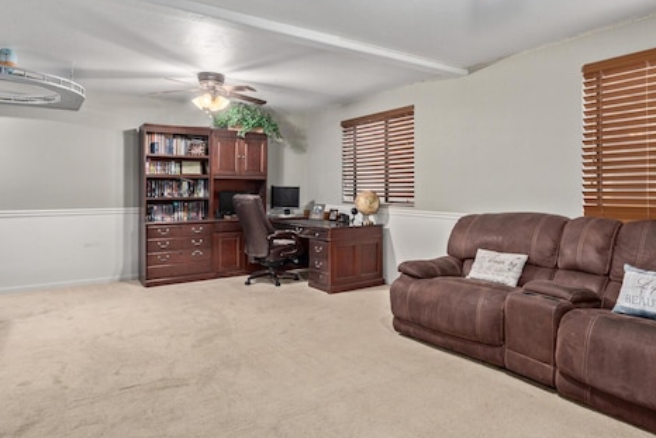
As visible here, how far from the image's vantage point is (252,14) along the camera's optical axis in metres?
3.25

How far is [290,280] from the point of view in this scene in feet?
19.4

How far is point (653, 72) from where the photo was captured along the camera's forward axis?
3.23 metres

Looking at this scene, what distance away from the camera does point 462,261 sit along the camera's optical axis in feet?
13.4

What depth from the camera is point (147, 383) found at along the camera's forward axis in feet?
9.41

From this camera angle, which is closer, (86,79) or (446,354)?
(446,354)

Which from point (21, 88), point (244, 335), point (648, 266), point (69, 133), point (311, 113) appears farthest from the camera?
point (311, 113)

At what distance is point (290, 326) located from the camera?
4.02 metres

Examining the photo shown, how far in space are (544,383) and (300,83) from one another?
13.0 ft

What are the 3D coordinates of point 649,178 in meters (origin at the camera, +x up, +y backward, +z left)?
(0.30, -3.29, -2.33)

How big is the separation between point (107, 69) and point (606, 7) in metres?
4.50

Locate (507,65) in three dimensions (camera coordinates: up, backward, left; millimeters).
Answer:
(1460, -4253, -1705)

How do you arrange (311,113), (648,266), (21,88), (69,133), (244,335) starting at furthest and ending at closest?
(311,113), (69,133), (21,88), (244,335), (648,266)

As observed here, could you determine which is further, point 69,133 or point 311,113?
point 311,113

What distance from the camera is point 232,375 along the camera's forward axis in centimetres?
299

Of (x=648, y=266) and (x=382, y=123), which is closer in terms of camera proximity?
(x=648, y=266)

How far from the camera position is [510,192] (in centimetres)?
429

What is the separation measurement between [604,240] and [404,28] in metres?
2.14

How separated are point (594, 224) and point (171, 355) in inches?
125

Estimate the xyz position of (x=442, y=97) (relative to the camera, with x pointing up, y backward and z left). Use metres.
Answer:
(1.34, -4.97, -1.27)

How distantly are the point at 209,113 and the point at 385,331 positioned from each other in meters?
3.97

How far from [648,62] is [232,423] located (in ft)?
12.0

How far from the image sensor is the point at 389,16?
328cm
